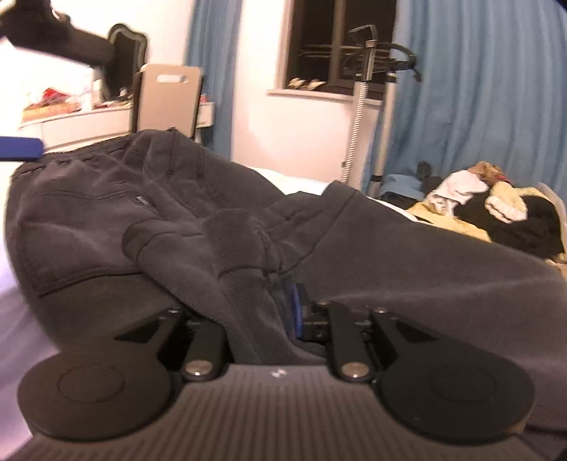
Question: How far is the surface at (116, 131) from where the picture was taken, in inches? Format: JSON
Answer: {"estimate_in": 39.8}

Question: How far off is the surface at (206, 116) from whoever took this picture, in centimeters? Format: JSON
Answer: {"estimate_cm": 151.2}

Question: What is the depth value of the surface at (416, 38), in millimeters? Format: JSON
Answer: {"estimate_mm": 876}

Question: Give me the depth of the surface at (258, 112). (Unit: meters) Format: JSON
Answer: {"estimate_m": 1.555}

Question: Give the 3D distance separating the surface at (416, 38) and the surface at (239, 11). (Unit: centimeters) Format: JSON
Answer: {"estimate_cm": 113.2}

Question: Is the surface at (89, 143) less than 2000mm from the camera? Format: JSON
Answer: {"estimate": true}

